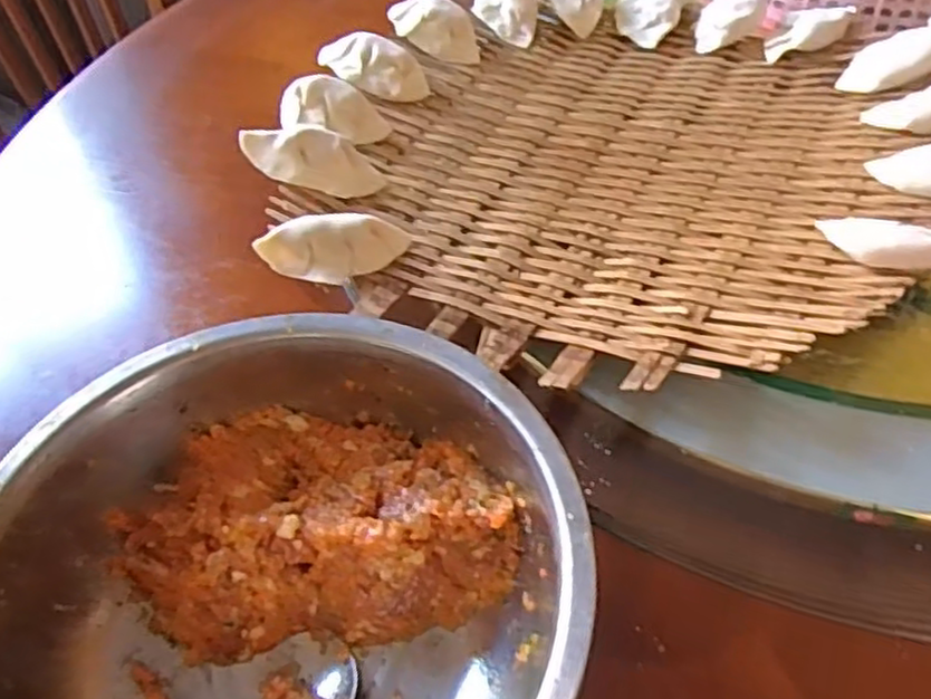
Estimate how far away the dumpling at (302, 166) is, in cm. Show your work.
Opposite edges: (238, 139), (385, 179)
Physical span ≈ 8.6 cm
Apparent span = √((385 − 238)² + (179 − 139)²) = 152 px
Focal length ≈ 780 px
Distance from the camera = focal length × physical span ÷ apparent span = 780 × 8.6 ÷ 152 = 44.1 cm
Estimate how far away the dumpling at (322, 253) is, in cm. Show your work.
Opposite edges: (252, 249), (411, 241)
Physical span ≈ 8.2 cm
Apparent span = √((411 − 252)² + (249 − 241)²) = 159 px
Distance from the camera = focal length × physical span ÷ apparent span = 780 × 8.2 ÷ 159 = 40.2 cm
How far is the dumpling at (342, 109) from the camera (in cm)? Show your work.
Opposite edges: (279, 103), (392, 130)
Physical span ≈ 7.0 cm
Apparent span = √((392 − 279)² + (130 − 103)²) = 116 px
Distance from the camera = focal length × physical span ÷ apparent span = 780 × 7.0 ÷ 116 = 47.1 cm
